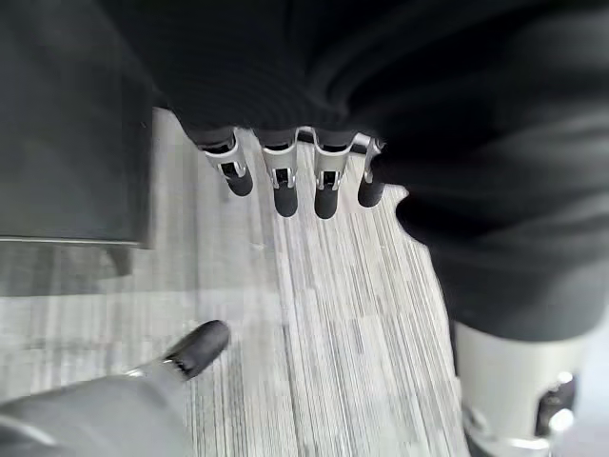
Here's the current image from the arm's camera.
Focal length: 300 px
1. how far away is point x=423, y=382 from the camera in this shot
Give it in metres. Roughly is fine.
0.83 metres
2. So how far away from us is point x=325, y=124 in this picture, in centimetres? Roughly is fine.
8 centimetres
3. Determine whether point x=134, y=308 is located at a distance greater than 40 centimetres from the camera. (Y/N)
Y
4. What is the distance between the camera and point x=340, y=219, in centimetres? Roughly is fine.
85 centimetres
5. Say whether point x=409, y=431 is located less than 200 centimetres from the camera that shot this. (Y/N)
Y
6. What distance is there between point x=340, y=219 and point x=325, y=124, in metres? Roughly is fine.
0.78 metres
